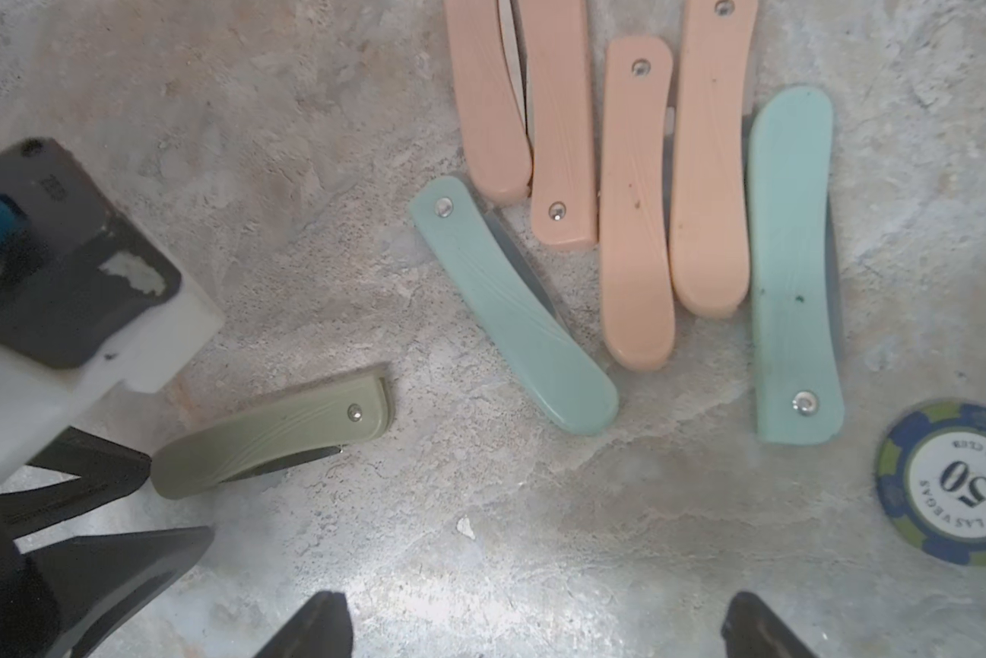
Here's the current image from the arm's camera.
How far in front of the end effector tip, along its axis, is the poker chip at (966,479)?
Roughly 4.2 cm.

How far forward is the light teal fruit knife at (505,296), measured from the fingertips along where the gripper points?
Approximately 9.1 cm.

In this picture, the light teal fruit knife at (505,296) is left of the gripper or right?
Left for the light teal fruit knife at (505,296).

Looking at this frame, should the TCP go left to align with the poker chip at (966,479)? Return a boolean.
false

